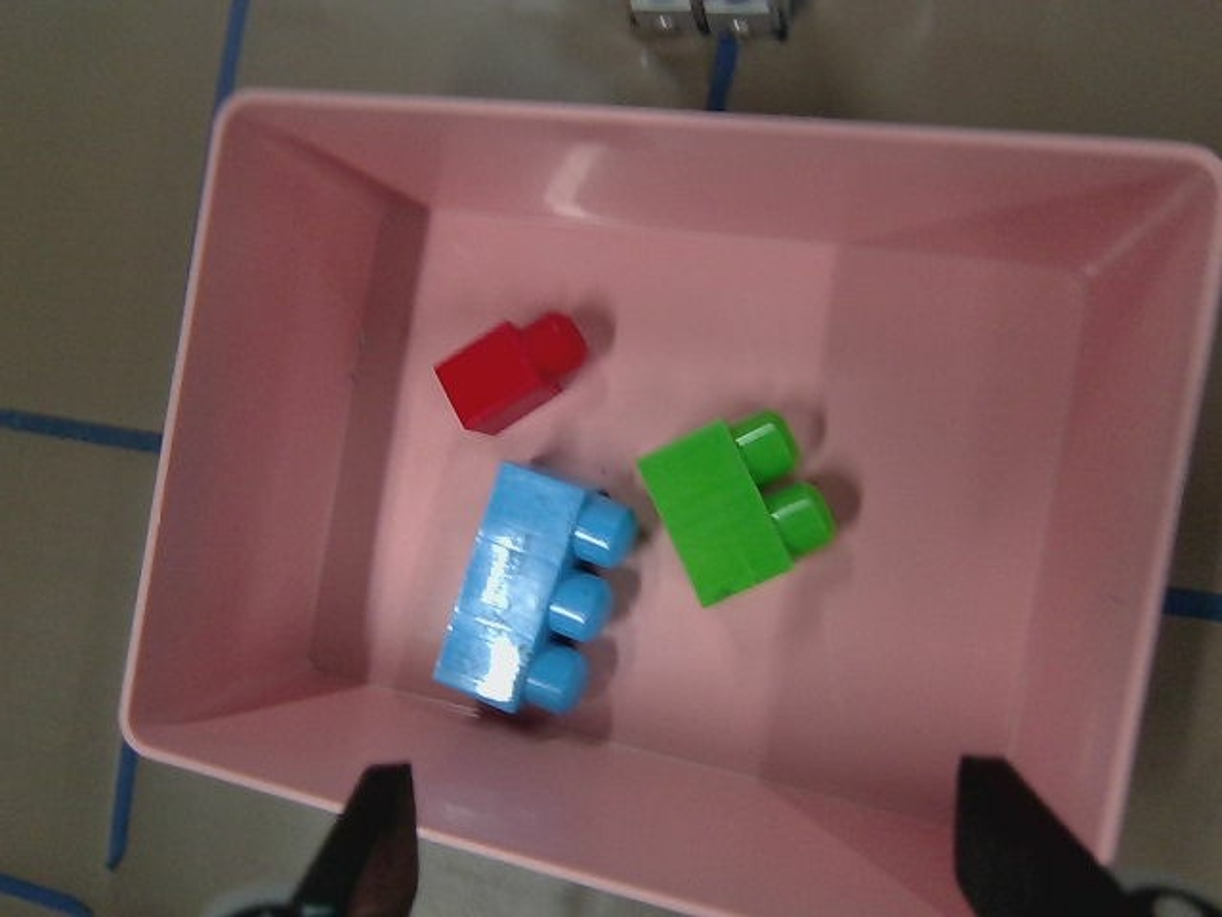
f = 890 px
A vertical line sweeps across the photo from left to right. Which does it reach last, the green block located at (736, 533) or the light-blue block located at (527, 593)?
The green block.

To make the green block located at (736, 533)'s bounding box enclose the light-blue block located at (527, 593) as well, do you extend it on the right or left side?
Left.

